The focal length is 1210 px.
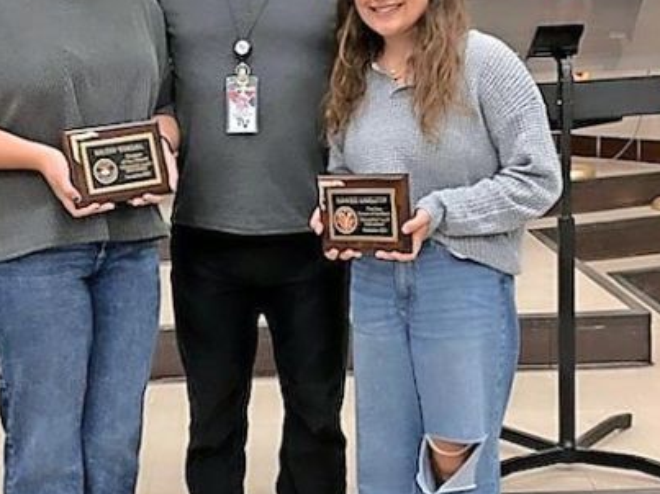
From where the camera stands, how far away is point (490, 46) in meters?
2.14

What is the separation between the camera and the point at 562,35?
290 cm

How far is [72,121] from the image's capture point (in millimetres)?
2084

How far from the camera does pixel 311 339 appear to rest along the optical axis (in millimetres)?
2357

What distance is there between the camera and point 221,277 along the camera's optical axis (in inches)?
91.3

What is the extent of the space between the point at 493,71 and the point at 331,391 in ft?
2.33

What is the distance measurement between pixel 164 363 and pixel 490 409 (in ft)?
6.44

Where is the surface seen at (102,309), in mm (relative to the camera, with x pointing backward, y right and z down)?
(-2213, -419, 116)

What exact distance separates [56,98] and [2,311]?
0.39 m

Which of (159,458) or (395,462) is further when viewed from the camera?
(159,458)

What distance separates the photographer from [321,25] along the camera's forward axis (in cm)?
224

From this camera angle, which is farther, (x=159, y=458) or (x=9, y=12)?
(x=159, y=458)

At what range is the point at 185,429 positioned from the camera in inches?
138

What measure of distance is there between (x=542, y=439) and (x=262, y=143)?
1452mm

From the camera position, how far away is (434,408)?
7.14ft

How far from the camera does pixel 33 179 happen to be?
6.83ft

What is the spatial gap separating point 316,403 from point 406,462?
0.23 metres

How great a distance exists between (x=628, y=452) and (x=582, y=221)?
2.96 meters

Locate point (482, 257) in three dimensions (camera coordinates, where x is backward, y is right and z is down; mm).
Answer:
(-2150, 265, 18)

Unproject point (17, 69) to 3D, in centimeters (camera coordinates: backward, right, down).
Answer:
(-203, -53, -30)
